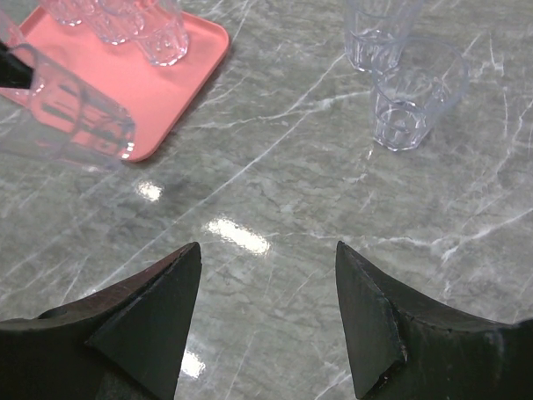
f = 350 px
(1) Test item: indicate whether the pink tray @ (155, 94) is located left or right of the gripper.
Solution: Left.
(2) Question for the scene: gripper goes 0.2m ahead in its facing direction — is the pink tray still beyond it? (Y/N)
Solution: Y.
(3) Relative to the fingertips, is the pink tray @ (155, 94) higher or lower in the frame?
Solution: Higher.
